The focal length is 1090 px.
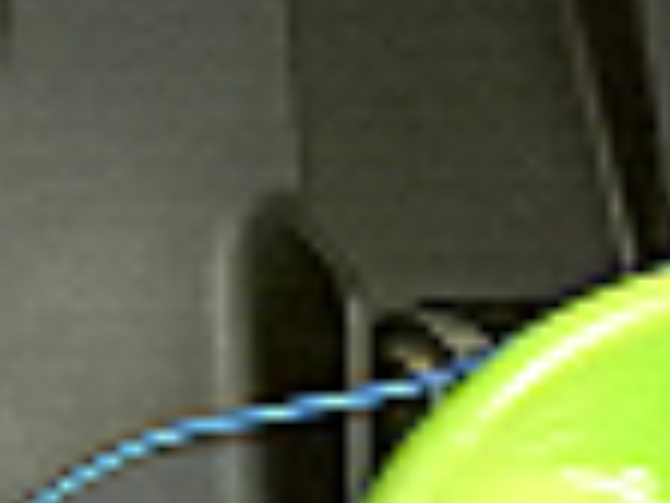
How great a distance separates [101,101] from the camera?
0.441m

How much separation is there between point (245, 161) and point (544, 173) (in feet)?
0.593

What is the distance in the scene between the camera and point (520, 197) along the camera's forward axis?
1.853 feet

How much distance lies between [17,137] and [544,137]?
28.0cm

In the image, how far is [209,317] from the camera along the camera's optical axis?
43.5 cm

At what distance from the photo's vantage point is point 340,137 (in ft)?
1.742

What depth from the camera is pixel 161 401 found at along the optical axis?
0.418 meters

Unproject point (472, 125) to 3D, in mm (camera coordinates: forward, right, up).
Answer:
(567, 65, 62)

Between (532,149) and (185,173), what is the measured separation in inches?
8.07

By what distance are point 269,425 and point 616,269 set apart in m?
0.223

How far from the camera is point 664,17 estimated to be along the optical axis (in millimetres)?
593

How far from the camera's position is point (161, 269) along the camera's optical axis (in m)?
0.432

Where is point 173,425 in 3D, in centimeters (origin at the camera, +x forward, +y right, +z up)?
(41.6, -6.2, -6.7)

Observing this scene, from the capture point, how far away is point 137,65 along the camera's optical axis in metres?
0.451

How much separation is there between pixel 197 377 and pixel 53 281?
0.068m

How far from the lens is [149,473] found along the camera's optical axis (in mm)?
407

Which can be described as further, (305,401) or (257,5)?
(257,5)

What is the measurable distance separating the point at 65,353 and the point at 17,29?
136mm

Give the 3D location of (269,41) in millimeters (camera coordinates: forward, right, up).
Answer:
(480, -30, 91)
